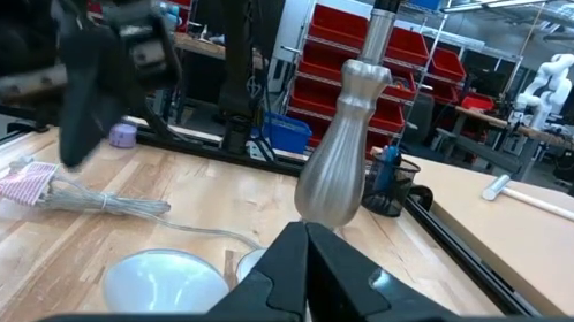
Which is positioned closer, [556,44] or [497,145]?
[497,145]

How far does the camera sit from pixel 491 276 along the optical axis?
0.533 m

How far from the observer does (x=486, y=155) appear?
3.644 m

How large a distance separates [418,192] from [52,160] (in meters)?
0.701

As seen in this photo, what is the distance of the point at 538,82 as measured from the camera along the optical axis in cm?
318.2

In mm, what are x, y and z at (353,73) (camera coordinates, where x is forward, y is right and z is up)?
(292, 51, 68)

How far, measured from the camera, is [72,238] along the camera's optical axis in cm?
38.7

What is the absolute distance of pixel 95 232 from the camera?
0.409 metres

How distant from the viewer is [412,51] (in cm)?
406.4

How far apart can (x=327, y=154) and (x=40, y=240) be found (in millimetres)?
308

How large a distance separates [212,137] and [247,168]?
0.120 meters

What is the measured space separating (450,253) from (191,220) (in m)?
0.410

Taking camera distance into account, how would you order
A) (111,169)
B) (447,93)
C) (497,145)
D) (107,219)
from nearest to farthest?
1. (107,219)
2. (111,169)
3. (497,145)
4. (447,93)

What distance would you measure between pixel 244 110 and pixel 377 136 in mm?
3330

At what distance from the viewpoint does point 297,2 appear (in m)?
4.041

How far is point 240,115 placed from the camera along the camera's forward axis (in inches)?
28.45

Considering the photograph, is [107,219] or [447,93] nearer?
[107,219]

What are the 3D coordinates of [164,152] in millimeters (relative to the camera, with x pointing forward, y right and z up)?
(714, -240, 17)

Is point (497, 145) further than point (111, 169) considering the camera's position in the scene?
Yes

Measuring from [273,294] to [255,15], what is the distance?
610mm

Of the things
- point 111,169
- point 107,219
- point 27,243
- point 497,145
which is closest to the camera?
point 27,243

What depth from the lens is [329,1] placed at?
3901mm

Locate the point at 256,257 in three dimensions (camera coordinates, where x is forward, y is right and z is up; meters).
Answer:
(0.391, -0.033, -0.102)
